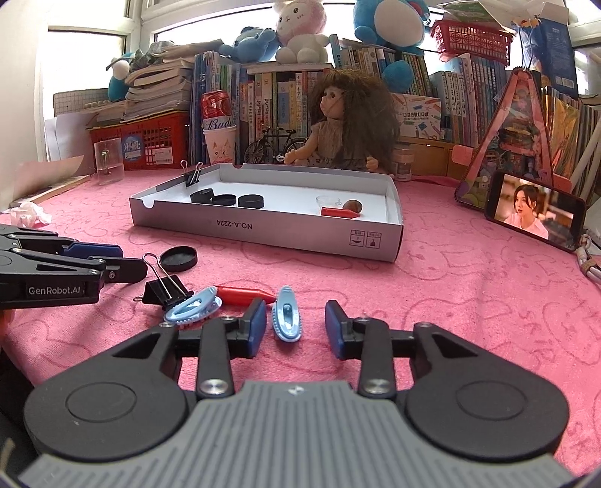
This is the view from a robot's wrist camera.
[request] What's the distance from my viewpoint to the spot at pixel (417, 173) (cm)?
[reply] 56.7 cm
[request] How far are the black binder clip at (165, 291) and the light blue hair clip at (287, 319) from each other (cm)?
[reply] 8.1 cm
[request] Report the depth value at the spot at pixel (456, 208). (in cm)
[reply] 39.7 cm
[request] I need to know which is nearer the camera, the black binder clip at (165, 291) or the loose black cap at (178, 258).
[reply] the black binder clip
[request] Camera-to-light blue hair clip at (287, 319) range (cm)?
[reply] 15.5 cm
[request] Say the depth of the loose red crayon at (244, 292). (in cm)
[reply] 18.2 cm
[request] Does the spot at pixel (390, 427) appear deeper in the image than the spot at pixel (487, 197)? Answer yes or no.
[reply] no
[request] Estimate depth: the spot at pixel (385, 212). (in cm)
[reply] 35.3 cm
